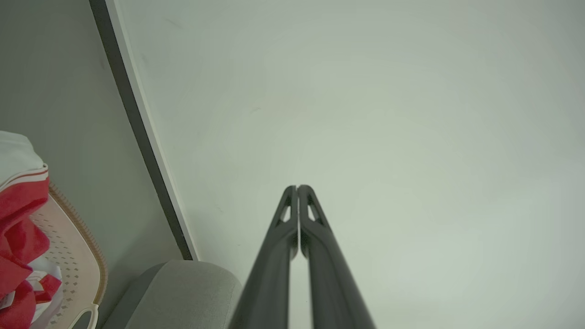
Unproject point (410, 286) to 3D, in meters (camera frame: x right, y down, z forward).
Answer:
(0.531, 0.510, 0.997)

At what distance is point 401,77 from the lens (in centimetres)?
55.9

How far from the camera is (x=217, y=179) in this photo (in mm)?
735

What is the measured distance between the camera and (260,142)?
0.662m

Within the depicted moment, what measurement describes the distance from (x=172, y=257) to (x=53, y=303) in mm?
510

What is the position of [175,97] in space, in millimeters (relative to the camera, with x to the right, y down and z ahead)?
(-320, -210, 601)

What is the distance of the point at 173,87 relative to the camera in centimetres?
58.8

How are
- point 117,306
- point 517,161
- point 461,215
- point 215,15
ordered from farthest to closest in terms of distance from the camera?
point 461,215 → point 517,161 → point 117,306 → point 215,15

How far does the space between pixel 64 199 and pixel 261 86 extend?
0.457m

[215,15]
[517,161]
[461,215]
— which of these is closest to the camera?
[215,15]

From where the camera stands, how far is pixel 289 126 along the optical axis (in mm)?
634

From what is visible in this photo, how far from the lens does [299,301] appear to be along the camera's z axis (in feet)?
3.306

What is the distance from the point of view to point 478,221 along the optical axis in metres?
0.792

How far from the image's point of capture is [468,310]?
1091 millimetres

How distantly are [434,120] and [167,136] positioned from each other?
30.30 inches

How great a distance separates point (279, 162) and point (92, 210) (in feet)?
1.608

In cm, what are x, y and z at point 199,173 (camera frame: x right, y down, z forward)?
(-30.5, -0.2, 72.4)

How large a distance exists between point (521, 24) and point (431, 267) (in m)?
0.864

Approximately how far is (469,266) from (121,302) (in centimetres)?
125.5

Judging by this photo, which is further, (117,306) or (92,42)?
(117,306)

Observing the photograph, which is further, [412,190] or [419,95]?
[412,190]

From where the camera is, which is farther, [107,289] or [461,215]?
[461,215]

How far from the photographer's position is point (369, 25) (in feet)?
1.652
